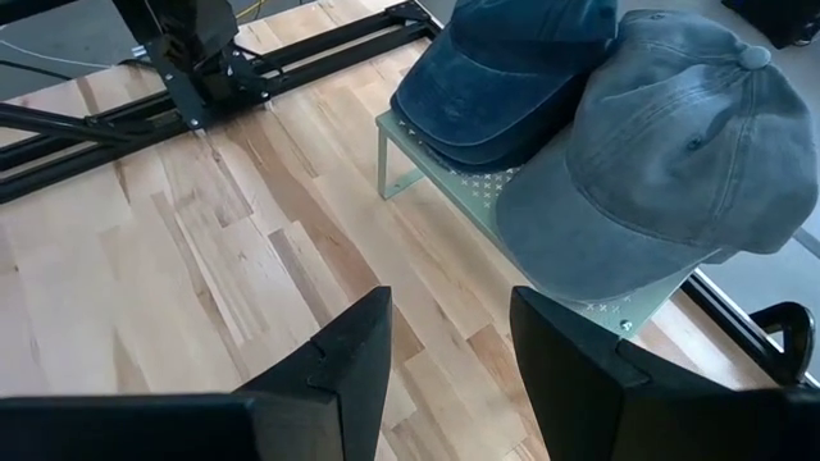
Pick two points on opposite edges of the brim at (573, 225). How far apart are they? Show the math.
Physical span ≈ 14.6 cm
Opposite edges: (514, 177), (647, 285)
Span in the image = √((647 − 514)² + (285 − 177)²) = 171 px
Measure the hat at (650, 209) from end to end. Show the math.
Physical span ≈ 21.2 cm
Opposite edges: (587, 300), (762, 49)
Span in the image = √((762 − 587)² + (300 − 49)²) = 306 px
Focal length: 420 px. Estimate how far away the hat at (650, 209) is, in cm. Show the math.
Depth = focal length × physical span ÷ span in the image = 420 × 21.2 ÷ 306 = 29.1 cm
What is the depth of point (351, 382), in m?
0.064
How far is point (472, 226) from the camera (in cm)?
56.1
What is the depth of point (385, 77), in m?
0.693
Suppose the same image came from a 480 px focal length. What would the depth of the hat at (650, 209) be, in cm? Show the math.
Depth = focal length × physical span ÷ span in the image = 480 × 21.2 ÷ 306 = 33.3 cm
